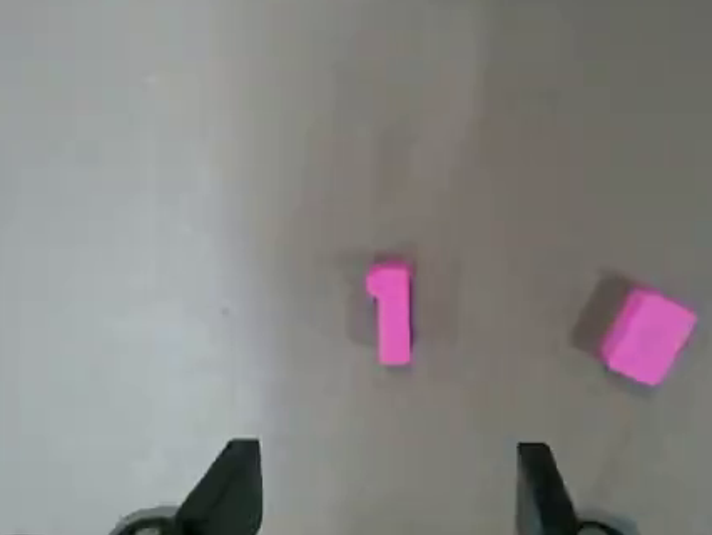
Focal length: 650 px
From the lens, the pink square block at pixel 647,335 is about 23.5 centimetres away.
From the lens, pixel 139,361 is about 26.6 centimetres away.
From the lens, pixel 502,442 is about 26.3 centimetres away.
